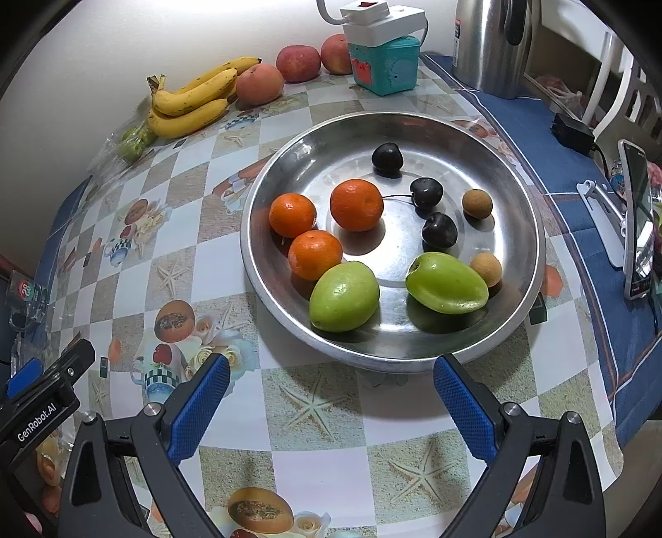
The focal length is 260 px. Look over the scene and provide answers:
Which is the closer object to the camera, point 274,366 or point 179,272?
point 274,366

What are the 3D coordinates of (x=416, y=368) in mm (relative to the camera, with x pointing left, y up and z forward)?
(-46, -45, 126)

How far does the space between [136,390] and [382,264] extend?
10.07 inches

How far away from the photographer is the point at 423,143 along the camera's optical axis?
0.681 feet

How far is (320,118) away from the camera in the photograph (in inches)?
10.21

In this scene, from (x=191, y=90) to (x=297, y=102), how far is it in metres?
0.18

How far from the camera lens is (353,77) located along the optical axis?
30.1 centimetres

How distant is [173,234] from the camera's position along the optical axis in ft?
0.77

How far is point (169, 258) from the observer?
225mm

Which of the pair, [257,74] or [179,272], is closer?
[179,272]

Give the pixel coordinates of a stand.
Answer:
(604, 225)

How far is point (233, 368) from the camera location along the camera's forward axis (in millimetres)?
174

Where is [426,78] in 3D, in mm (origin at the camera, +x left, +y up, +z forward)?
(-154, 328, 281)

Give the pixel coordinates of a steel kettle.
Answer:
(492, 46)

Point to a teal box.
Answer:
(385, 62)

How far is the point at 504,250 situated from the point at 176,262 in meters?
0.30

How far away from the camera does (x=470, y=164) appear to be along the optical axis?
18.7 centimetres

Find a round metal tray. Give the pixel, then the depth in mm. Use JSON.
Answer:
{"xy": [534, 232], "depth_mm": 140}

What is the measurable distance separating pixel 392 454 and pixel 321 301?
11.1 centimetres

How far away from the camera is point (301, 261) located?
0.548 ft

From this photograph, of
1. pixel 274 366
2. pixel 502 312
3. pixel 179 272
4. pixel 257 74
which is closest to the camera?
pixel 502 312
